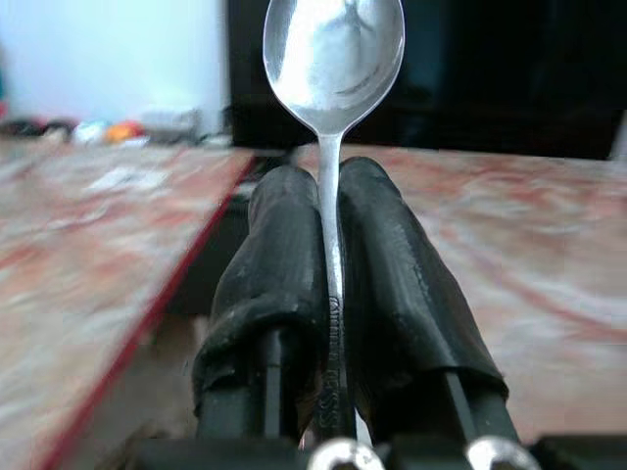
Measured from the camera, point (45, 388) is 0.256 metres away.
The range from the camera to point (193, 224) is 0.495 metres.
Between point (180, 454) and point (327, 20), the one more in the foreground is point (180, 454).
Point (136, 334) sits 0.317 metres from the camera.
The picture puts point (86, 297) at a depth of 0.350 metres.
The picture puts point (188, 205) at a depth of 0.554 metres.
